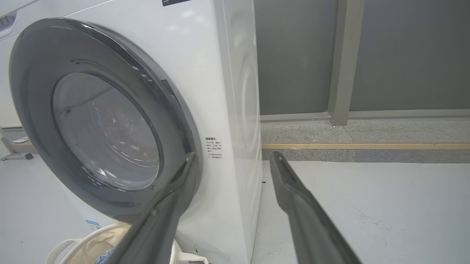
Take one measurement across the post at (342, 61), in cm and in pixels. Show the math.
Real size ≈ 12.1 cm
Edge pixels: (333, 61), (356, 63)
Apparent size = √((356 − 333)² + (63 − 61)²) = 23 px
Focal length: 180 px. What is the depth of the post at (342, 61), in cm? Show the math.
Distance = focal length × real size / apparent size = 180 × 12.1 / 23 = 94.7 cm
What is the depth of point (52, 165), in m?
0.468
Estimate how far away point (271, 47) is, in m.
1.097
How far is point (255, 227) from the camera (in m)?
0.642
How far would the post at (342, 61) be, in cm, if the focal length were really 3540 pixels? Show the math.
Distance = focal length × real size / apparent size = 3540 × 12.1 / 23 = 1862.3 cm
